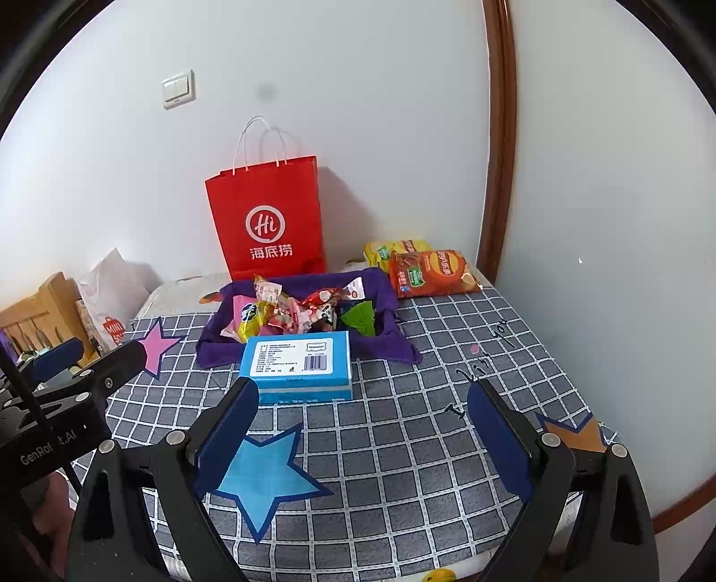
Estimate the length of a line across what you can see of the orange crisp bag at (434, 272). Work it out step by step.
True size ≈ 9.8 cm
Edge pixels: (433, 250), (436, 295)
Size in pixels = √((436 - 433)² + (295 - 250)²) = 45 px
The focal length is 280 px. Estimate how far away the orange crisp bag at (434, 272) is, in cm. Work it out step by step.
Distance = focal length × true size / size in pixels = 280 × 9.8 / 45 = 61.0 cm
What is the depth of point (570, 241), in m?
0.46
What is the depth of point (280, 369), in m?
0.35
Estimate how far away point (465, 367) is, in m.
0.41
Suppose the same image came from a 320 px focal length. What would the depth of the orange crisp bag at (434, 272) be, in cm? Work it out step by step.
Distance = focal length × true size / size in pixels = 320 × 9.8 / 45 = 69.7 cm
